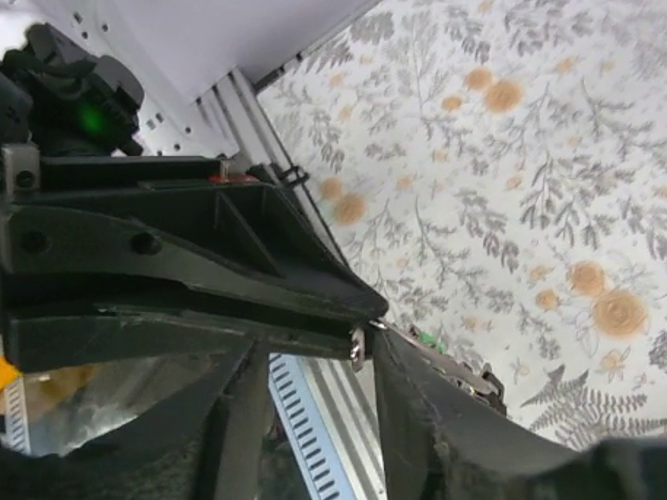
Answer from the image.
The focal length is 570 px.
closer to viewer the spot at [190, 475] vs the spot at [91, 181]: The spot at [190, 475]
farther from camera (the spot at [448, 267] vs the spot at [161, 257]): The spot at [448, 267]
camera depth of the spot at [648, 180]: 50.9 cm
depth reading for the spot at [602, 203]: 51.9 cm
